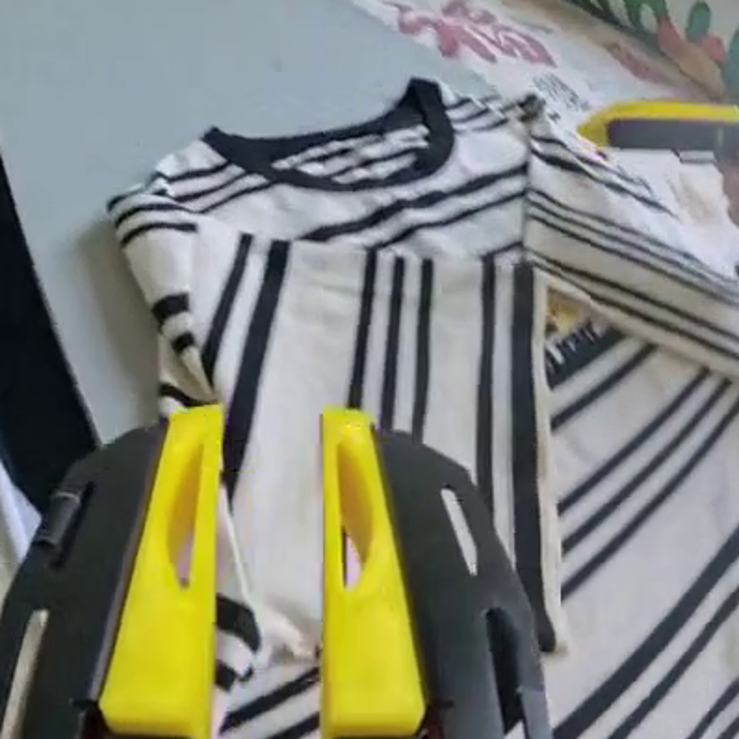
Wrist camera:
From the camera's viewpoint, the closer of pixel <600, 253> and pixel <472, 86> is pixel <600, 253>.
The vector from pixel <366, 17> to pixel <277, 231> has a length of 634 millimeters.
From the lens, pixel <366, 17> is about 820 millimeters away.
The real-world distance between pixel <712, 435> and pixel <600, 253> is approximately 207 millimeters.
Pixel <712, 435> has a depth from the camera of 424 millimeters.
